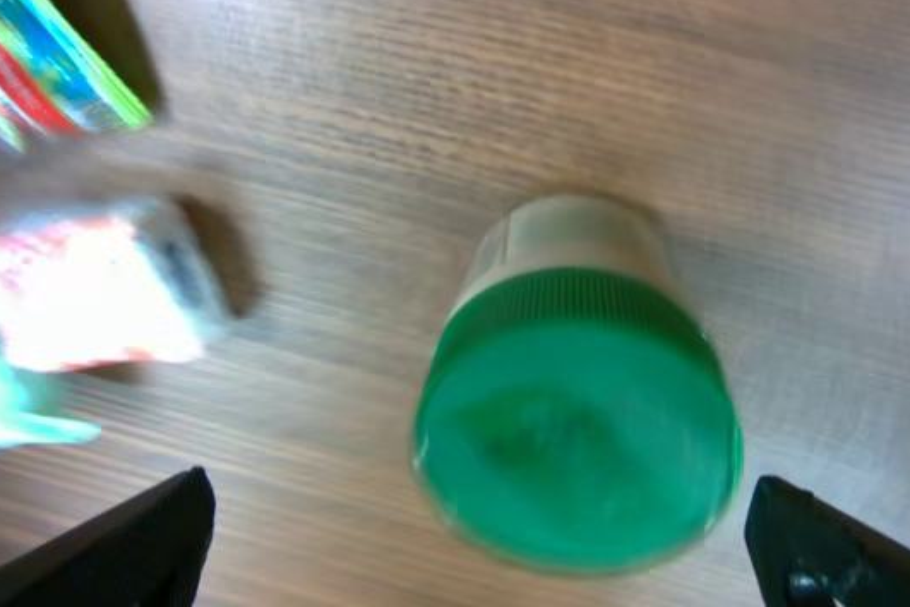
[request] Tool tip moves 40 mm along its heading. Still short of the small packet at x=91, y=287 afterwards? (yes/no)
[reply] yes
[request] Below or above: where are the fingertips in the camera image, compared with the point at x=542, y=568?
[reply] above
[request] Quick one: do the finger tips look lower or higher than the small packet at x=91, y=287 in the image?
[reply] lower
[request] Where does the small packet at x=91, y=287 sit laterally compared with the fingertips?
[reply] left: 126 mm
